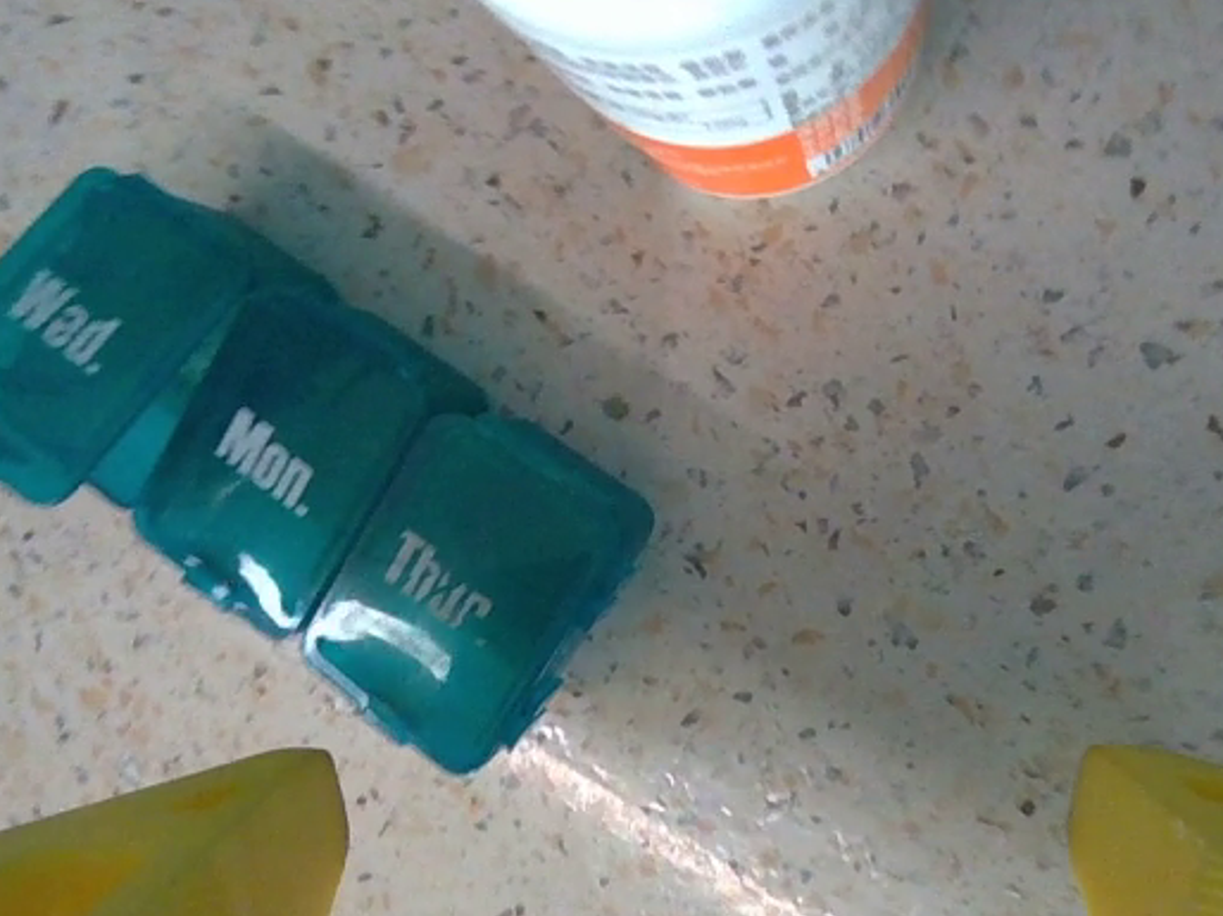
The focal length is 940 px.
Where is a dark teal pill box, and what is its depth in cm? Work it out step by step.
Position in the image: (500, 541)
Opposite edges: (368, 521), (569, 648)
Span in pixels = √((569 - 368)² + (648 - 521)²) = 238 px
True span ≈ 2.9 cm
Depth = focal length · true span / span in pixels = 940 · 2.9 / 238 = 11.5 cm
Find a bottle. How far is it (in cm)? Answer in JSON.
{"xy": [731, 13], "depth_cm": 6.6}
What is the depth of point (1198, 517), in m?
0.116
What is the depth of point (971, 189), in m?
0.120
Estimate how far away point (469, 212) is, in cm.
13.4
